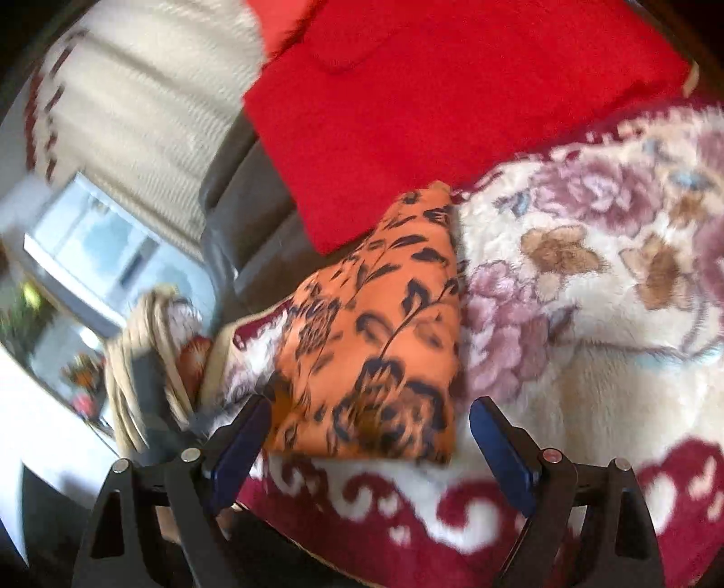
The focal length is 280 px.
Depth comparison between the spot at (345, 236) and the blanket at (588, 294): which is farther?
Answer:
the spot at (345, 236)
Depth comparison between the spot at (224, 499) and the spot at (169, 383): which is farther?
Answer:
the spot at (169, 383)
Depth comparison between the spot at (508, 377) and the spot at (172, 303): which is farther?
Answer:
the spot at (172, 303)
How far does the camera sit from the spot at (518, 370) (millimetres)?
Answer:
159 millimetres
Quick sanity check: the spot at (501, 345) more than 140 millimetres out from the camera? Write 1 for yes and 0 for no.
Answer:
1
